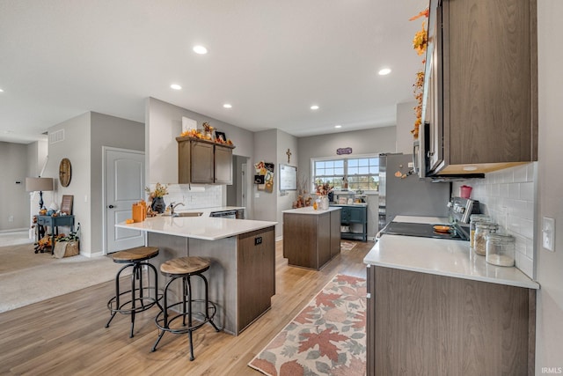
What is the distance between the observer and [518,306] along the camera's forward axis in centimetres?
101

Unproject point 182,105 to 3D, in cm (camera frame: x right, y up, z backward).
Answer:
(-173, 145, -413)

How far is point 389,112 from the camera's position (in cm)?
462

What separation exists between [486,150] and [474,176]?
1095 millimetres

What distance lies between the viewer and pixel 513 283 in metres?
1.00

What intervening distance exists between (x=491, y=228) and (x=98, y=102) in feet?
17.3

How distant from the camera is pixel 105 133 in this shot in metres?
4.64

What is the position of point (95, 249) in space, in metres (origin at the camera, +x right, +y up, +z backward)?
(-3.51, -1.16, -4.45)

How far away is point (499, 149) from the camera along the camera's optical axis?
40.3 inches

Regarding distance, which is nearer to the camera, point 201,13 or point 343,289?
point 201,13

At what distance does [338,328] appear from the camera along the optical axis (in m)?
2.16

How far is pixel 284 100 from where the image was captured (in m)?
4.01

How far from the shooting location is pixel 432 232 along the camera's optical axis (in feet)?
6.88

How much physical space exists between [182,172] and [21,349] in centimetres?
274

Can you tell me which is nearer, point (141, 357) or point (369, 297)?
point (369, 297)

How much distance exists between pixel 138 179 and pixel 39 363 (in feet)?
12.7

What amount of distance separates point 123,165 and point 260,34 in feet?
13.6

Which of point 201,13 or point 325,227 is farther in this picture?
point 325,227

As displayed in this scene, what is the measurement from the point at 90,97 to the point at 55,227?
3.18m

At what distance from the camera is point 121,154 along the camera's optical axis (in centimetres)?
484

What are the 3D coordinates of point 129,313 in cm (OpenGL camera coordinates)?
(-136, -112, -211)

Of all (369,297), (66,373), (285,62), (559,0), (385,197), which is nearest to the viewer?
(559,0)

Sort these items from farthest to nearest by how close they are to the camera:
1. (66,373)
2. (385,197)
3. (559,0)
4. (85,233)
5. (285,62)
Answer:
(85,233), (385,197), (285,62), (66,373), (559,0)
